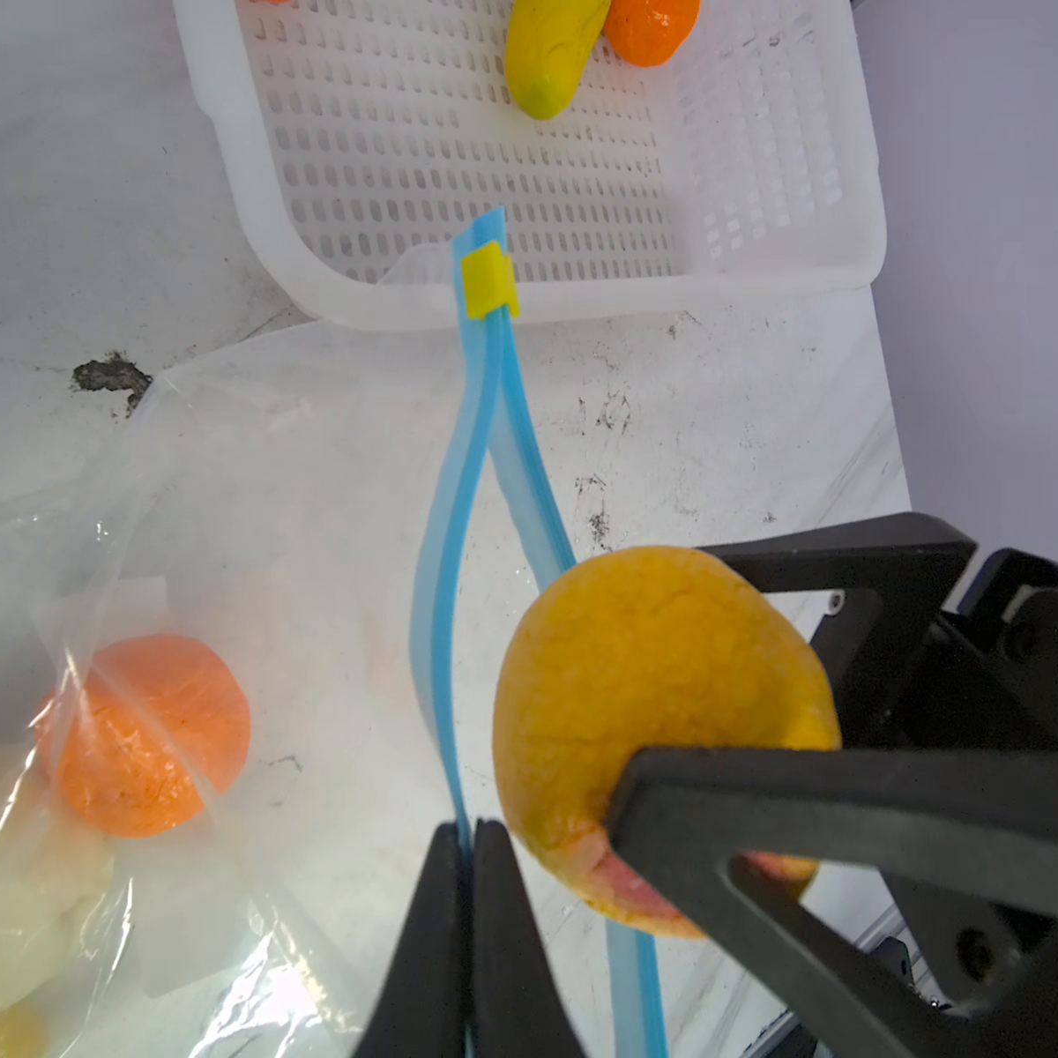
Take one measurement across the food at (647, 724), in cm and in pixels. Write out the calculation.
Real span ≈ 5.6 cm
Edges: (543, 865), (751, 586)
Span in the image = √((751 - 543)² + (865 - 586)²) = 348 px
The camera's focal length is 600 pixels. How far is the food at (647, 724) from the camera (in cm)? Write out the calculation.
Distance = focal length · real span / span in the image = 600 · 5.6 / 348 = 9.7 cm
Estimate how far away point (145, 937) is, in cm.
23.3
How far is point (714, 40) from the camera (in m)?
0.367
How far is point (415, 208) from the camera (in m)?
0.305
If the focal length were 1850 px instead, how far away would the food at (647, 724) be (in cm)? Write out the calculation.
Distance = focal length · real span / span in the image = 1850 · 5.6 / 348 = 29.8 cm
